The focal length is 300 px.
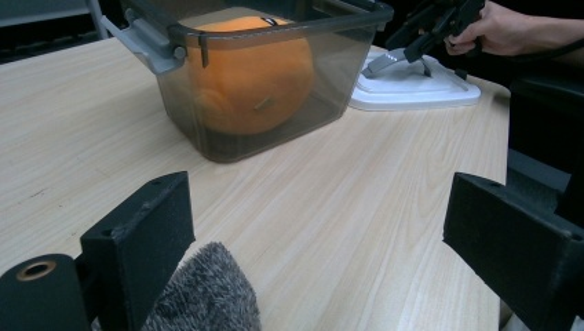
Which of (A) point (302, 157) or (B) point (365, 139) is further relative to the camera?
(B) point (365, 139)

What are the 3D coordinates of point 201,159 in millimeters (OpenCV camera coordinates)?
(-89, -6, 294)

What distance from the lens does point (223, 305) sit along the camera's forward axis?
16.5 cm

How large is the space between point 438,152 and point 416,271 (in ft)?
0.56

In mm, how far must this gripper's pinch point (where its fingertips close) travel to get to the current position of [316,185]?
172

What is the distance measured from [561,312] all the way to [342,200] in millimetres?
212

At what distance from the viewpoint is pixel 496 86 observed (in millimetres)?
511

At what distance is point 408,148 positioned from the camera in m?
0.35

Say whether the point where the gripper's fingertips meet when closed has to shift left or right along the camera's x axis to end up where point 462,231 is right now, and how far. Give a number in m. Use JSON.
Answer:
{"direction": "right", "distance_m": 0.040}

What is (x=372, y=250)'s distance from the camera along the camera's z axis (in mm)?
237

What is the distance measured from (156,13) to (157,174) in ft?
0.44

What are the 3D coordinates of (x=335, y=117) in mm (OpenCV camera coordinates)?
(53, -59, 367)

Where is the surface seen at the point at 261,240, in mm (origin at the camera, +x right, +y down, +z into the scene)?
(-24, 58, 233)

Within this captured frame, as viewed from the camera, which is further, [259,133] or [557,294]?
[259,133]

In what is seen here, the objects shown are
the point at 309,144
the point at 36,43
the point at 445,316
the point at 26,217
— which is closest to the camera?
the point at 445,316

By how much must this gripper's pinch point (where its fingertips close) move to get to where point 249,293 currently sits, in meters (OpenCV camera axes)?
(-0.035, 0.069, 0.065)

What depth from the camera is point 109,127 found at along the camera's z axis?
315 mm

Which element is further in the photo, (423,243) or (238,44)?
(423,243)

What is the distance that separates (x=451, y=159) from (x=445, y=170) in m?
0.03

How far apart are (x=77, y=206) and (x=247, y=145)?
14.8 centimetres

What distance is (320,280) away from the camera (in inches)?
8.39

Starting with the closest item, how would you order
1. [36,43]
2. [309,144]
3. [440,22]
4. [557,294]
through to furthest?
1. [557,294]
2. [309,144]
3. [440,22]
4. [36,43]

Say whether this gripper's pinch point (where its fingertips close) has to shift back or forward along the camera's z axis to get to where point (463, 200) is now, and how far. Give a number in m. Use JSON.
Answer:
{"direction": "back", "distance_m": 0.027}

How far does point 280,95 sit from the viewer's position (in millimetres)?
277

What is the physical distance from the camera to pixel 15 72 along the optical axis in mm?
378

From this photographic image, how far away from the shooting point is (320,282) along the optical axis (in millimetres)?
213

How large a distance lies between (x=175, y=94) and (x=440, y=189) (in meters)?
0.28
